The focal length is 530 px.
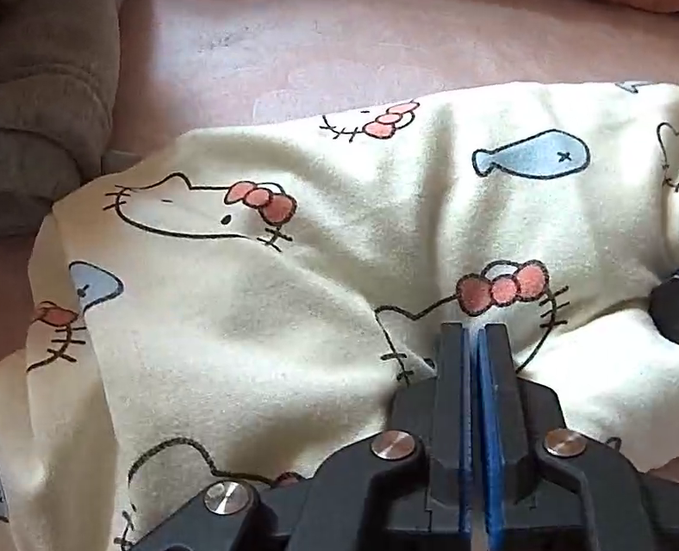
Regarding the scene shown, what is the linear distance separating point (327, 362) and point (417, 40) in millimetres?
180

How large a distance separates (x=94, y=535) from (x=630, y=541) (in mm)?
91

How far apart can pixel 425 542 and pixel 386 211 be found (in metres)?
0.08

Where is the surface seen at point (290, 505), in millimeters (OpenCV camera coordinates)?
(-9, 36, 78)

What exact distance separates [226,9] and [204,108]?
0.289ft

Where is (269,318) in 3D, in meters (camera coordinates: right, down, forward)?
(-0.015, 0.009, 0.110)

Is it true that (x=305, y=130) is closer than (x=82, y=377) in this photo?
No

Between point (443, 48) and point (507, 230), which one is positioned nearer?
point (507, 230)

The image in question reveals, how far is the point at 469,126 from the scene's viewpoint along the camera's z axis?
0.461 ft

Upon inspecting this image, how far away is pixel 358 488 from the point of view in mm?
76

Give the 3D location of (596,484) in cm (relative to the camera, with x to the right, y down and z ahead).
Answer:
(3.7, 3.3, 6.9)

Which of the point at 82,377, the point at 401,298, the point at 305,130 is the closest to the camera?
the point at 82,377

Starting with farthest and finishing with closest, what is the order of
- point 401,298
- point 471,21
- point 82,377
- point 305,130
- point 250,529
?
1. point 471,21
2. point 305,130
3. point 401,298
4. point 82,377
5. point 250,529

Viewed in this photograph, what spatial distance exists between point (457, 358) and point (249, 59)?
16.4 centimetres

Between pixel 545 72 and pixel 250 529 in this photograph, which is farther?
pixel 545 72

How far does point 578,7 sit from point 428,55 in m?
0.13

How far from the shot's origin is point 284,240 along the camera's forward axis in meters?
0.12

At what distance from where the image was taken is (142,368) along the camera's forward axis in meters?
0.10

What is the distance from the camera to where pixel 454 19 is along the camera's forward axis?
24.3 centimetres

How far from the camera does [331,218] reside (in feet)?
0.41

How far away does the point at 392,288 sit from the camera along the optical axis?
12.2 centimetres

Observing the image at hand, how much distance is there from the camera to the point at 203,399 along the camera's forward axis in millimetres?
95

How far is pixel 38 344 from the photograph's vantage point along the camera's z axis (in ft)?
0.33
